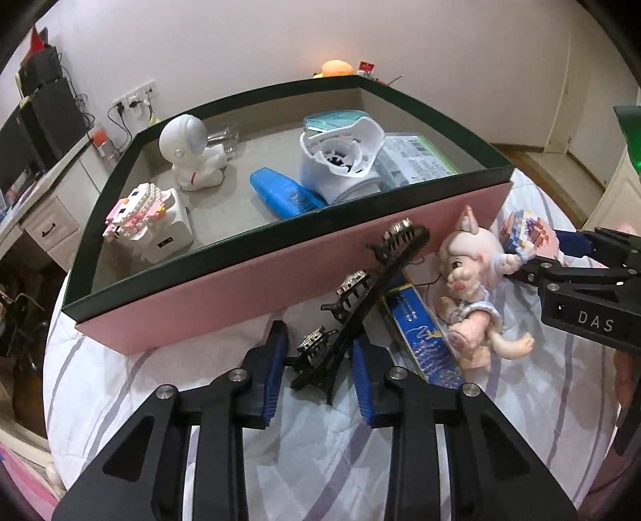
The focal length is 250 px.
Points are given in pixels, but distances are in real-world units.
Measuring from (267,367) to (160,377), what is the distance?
0.078 metres

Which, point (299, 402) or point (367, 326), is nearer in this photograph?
point (299, 402)

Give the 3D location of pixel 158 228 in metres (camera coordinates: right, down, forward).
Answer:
(-0.097, -0.022, 0.130)

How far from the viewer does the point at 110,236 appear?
121 millimetres

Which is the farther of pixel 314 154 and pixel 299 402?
pixel 314 154

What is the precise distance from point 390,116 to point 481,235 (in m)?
0.176

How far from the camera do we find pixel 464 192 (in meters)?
0.110

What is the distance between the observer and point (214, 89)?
0.862 meters

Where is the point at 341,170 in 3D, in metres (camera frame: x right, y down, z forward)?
(0.016, -0.056, 0.139)

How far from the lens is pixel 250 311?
12.2cm

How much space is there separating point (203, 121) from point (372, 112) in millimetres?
194

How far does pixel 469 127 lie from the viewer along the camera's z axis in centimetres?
137.7

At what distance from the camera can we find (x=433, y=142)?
17.3 centimetres

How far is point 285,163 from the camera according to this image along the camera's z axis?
20.9 cm

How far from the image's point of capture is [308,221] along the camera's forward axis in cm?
9.2

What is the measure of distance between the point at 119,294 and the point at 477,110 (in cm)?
207.3

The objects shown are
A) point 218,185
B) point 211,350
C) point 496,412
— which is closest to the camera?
point 496,412
